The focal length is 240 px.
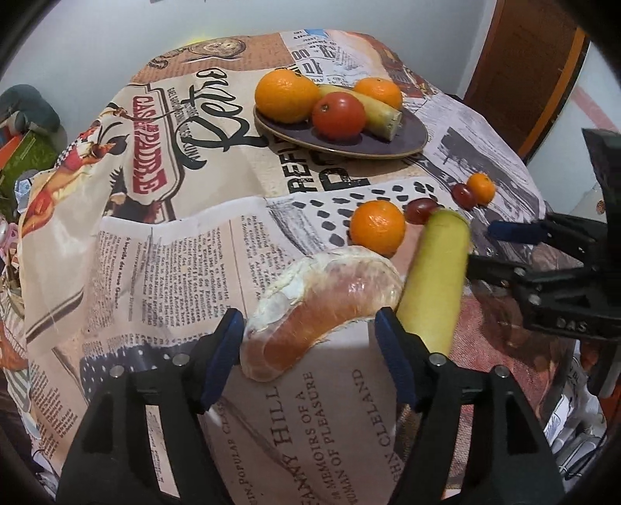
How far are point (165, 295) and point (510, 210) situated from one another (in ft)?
1.12

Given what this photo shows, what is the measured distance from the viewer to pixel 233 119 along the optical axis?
237mm

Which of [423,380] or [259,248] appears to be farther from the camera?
[259,248]

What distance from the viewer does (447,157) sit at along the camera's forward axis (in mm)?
238

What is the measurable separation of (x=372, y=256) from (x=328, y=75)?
0.35 m

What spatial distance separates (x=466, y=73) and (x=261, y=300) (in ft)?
8.01

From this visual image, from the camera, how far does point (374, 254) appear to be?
0.14 meters

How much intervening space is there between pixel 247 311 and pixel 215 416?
0.216 ft

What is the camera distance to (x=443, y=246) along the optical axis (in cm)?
13.2

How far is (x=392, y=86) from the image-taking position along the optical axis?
228 millimetres

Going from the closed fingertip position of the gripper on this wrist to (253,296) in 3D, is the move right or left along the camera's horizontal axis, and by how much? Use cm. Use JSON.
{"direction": "left", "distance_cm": 3.5}

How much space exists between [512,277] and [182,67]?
0.55 meters

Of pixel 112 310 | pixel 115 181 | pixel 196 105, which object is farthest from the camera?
pixel 196 105

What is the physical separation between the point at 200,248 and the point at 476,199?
0.814 ft

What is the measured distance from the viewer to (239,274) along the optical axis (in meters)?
0.15

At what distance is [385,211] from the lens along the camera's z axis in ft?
0.47

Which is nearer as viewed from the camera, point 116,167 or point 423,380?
point 423,380

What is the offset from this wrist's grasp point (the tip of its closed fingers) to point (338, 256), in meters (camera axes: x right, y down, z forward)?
(0.015, -0.031, 0.004)

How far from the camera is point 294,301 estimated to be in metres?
0.12

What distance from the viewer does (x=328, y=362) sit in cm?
11.9

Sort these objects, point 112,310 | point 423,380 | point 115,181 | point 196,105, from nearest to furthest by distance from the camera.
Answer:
point 423,380
point 112,310
point 115,181
point 196,105

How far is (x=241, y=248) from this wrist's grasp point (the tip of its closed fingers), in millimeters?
64

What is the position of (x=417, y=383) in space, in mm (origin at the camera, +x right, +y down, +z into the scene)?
(36, 45, 65)

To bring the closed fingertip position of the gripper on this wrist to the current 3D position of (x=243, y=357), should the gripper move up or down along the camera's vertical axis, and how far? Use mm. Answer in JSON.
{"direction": "down", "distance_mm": 21}

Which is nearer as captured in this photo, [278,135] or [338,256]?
[338,256]

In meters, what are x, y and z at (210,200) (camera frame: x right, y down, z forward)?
(-0.081, -0.040, 0.176)

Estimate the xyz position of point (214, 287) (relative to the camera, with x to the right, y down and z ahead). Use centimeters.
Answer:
(-6.1, 2.4, 14.1)
